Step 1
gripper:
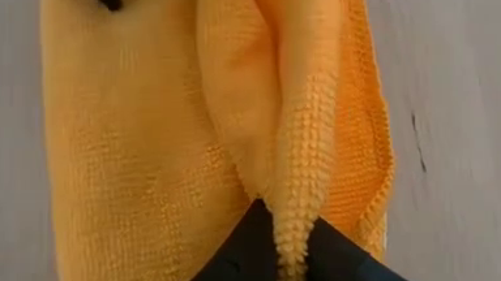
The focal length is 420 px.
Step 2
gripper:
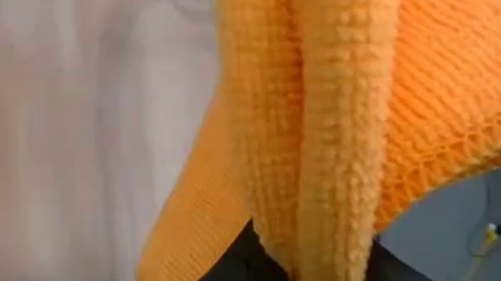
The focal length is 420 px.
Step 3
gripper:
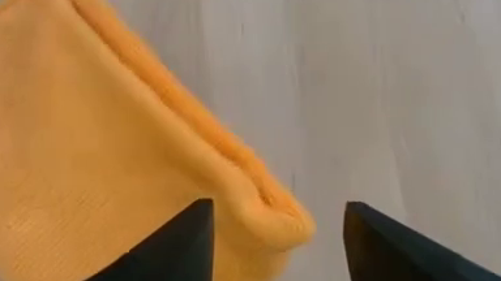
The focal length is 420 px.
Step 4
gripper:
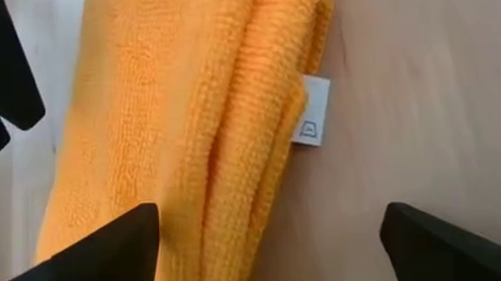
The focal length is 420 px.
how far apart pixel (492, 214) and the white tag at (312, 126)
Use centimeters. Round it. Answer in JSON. {"result_cm": 5}
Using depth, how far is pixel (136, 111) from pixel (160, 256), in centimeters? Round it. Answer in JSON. {"result_cm": 5}
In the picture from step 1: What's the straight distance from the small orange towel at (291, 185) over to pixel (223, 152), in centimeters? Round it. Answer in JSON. {"result_cm": 3}
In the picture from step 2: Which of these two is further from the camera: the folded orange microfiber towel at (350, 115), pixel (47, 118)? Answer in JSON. {"result": "pixel (47, 118)"}
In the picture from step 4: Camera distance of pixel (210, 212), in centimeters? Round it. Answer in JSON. {"result_cm": 11}
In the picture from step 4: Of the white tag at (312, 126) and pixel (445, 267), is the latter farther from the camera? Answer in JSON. {"result": false}
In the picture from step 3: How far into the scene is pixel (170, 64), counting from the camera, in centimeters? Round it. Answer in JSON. {"result_cm": 20}
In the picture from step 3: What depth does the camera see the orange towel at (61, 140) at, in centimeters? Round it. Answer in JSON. {"result_cm": 17}
